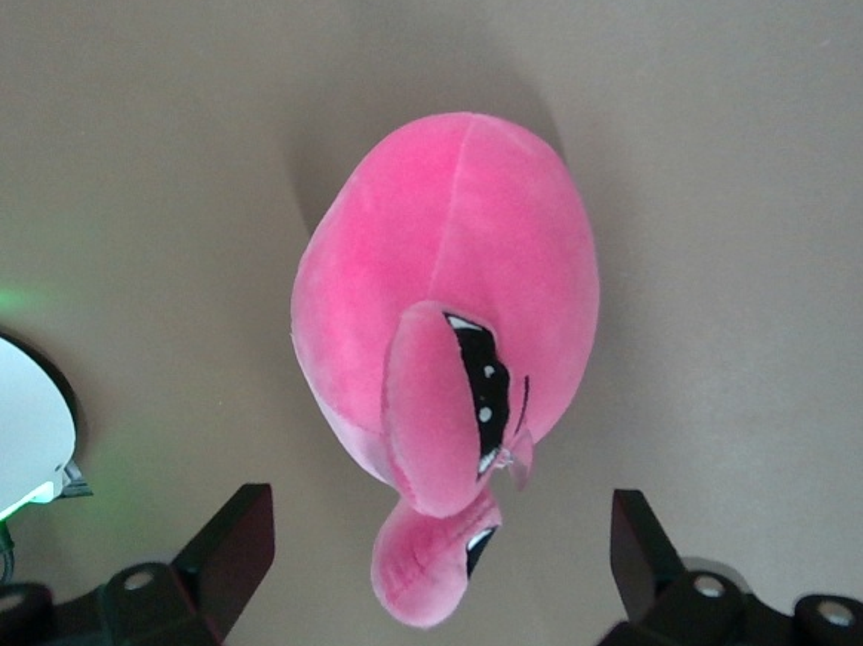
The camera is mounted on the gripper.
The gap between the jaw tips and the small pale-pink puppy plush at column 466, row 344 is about 5 cm.
